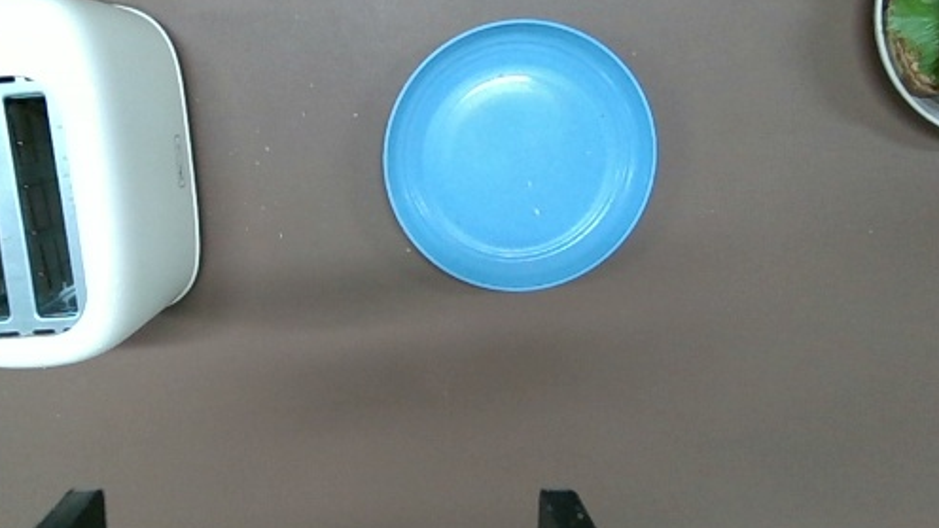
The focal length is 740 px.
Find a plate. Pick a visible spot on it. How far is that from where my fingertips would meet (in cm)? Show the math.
Where the fingertips would meet: pixel (325, 504), depth ≈ 16.4 cm
Plate: pixel (519, 152), depth ≈ 54.9 cm
Forward = object depth - fingertip depth = 54.9 - 16.4 = 38.5 cm
Right of the fingertips ≈ 12.1 cm
Down from the fingertips ≈ -11.8 cm
Straight-line distance = √(forward² + right² + down²) = √(38.5² + 12.1² + (-11.8)²) = 42.0 cm
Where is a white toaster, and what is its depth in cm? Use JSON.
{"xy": [38, 120], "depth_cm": 43.0}
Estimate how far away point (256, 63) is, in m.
0.55
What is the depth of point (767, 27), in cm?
53.2
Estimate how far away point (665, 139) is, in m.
0.55
